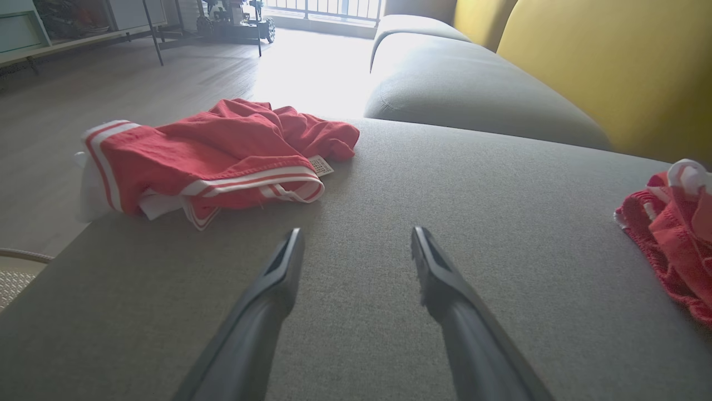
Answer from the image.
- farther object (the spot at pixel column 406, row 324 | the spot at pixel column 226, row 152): The spot at pixel column 226, row 152.
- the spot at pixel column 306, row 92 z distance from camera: 1.639 metres.
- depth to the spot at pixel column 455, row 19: 2.185 metres.
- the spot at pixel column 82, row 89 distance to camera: 1.349 metres.
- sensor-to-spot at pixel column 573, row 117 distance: 0.616 metres.
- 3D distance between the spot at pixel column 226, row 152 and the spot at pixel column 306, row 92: 1.570 metres.
